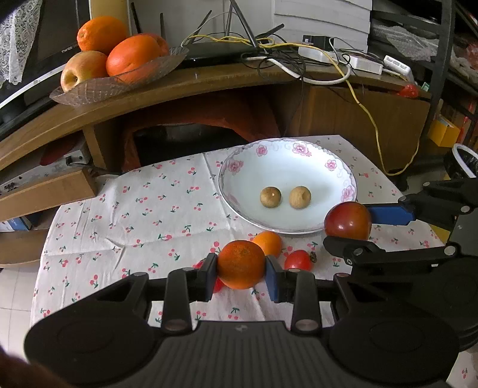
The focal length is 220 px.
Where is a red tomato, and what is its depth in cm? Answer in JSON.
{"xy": [298, 260], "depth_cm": 21.1}
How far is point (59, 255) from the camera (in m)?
0.237
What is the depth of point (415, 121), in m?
0.448
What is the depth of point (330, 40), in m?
0.398
